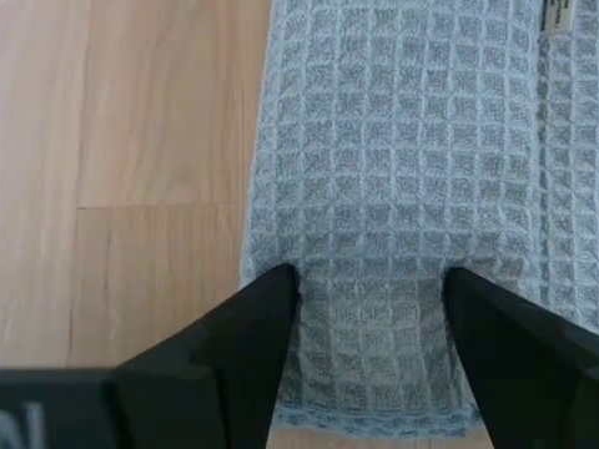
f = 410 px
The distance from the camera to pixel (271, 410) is 86 millimetres.
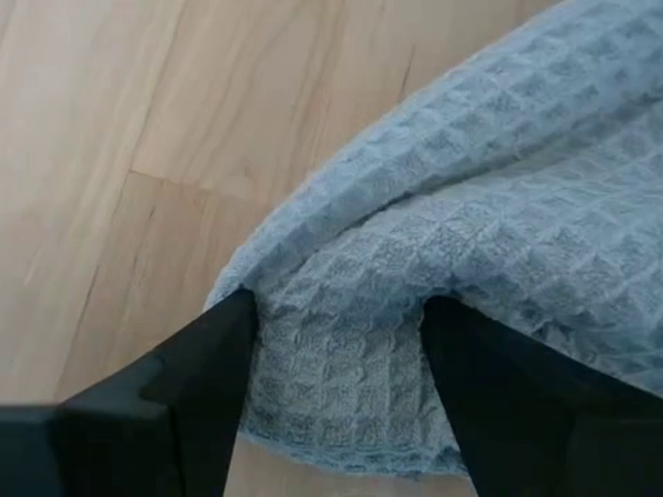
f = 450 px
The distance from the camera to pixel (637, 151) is 119 millimetres.
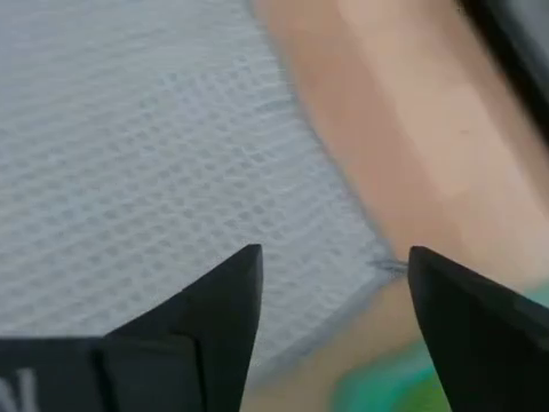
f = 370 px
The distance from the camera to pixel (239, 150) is 193 millimetres.
